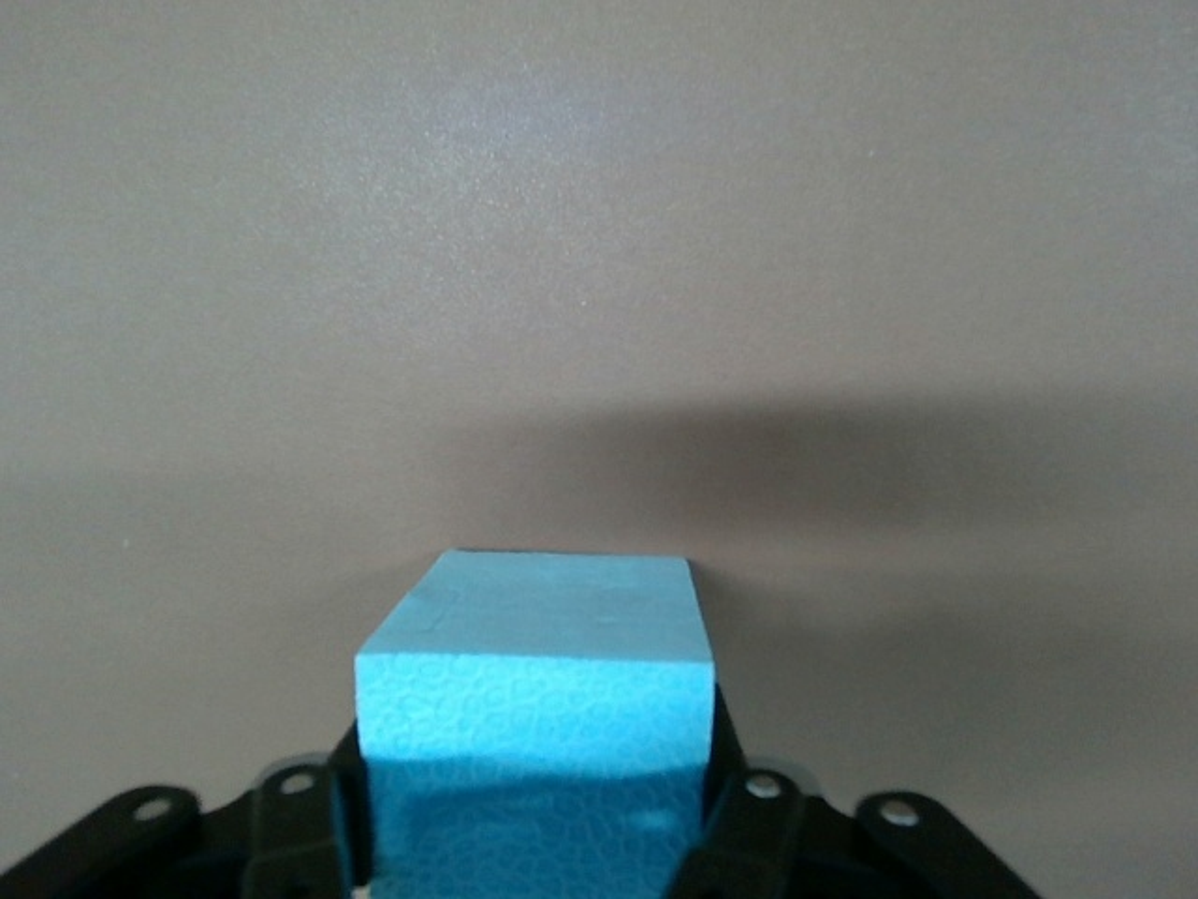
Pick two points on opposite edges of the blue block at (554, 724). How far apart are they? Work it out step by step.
Physical size ≈ 5.8 cm
Endpoints: (358, 724), (710, 724)
Size in the image = 710 - 358 = 352 px
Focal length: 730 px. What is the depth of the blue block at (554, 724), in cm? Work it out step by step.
Distance from the camera = focal length * physical size / size in the image = 730 * 5.8 / 352 = 12.0 cm
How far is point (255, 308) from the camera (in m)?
0.173
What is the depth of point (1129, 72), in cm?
14.9
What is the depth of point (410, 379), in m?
0.173
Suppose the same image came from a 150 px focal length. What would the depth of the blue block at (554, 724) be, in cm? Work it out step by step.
Distance from the camera = focal length * physical size / size in the image = 150 * 5.8 / 352 = 2.5 cm
